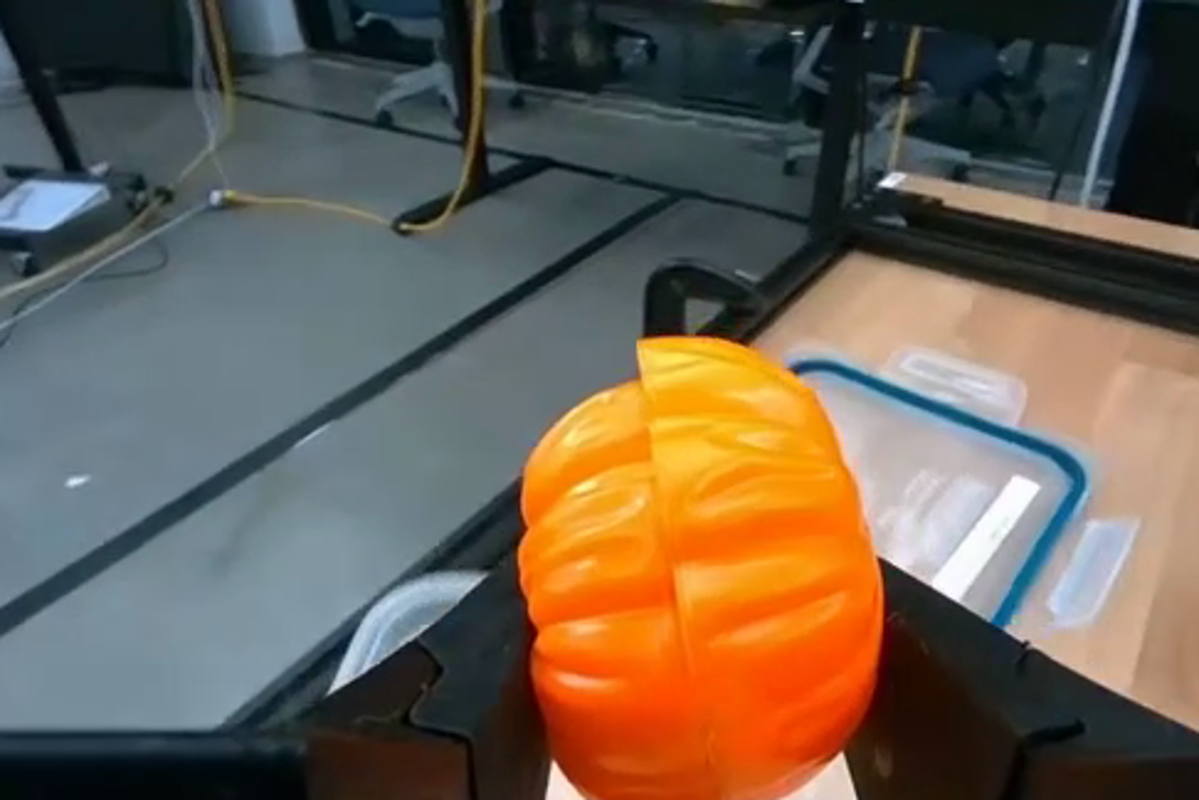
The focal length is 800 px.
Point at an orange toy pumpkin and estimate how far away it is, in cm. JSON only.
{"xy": [689, 608], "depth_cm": 7.3}
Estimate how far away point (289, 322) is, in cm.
224.1
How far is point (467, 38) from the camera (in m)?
2.331
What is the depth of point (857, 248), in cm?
59.9
